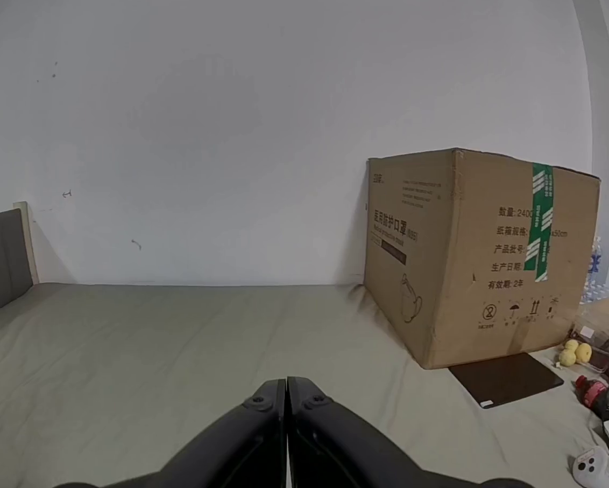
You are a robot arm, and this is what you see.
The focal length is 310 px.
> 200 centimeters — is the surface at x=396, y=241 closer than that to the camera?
Yes.
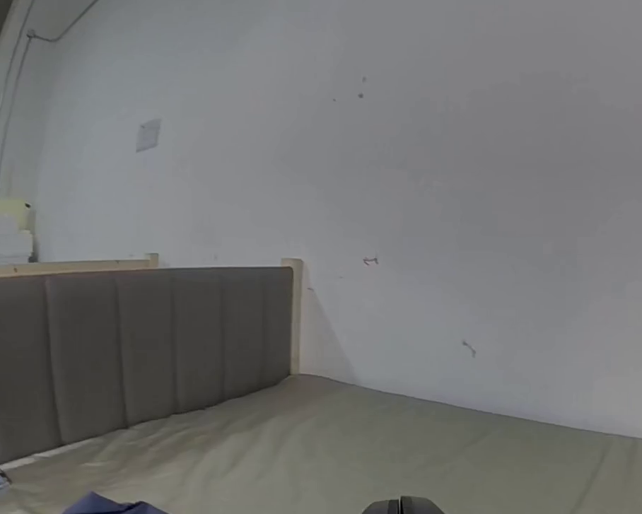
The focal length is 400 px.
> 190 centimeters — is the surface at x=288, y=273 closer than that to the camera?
Yes.
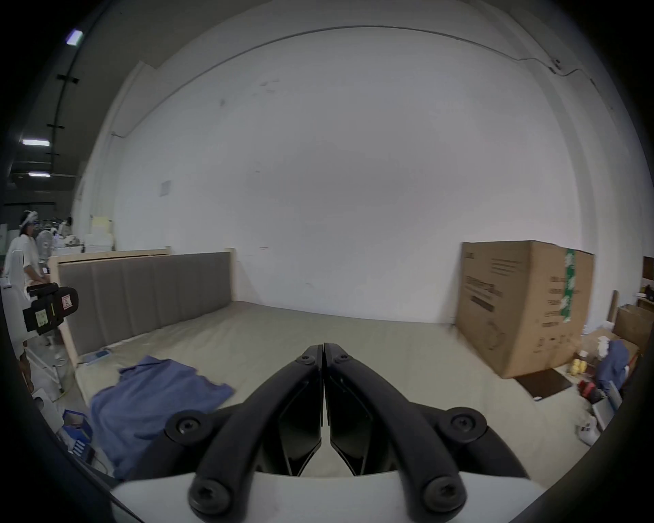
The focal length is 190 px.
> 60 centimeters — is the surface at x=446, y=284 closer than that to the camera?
No.
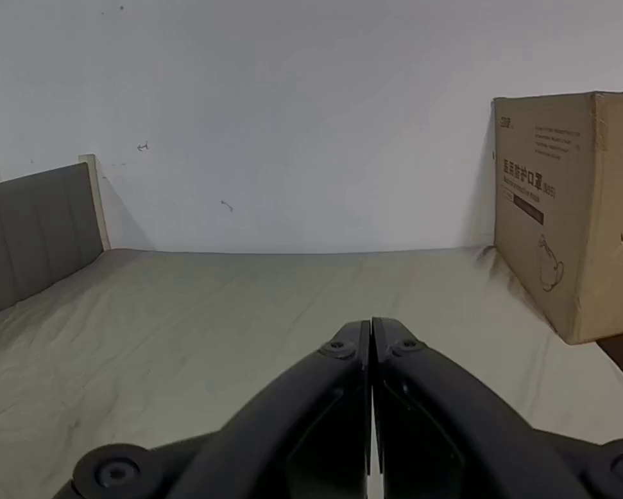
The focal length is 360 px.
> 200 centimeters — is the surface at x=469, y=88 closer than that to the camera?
Yes.
